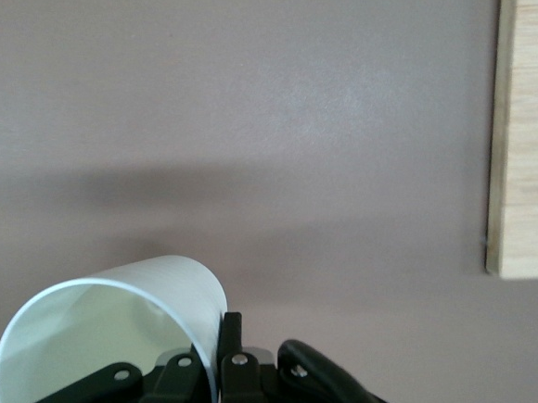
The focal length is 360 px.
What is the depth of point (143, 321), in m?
0.20
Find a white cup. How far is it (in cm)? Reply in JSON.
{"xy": [139, 310], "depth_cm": 20.3}
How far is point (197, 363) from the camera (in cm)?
11.6
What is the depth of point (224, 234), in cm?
26.9
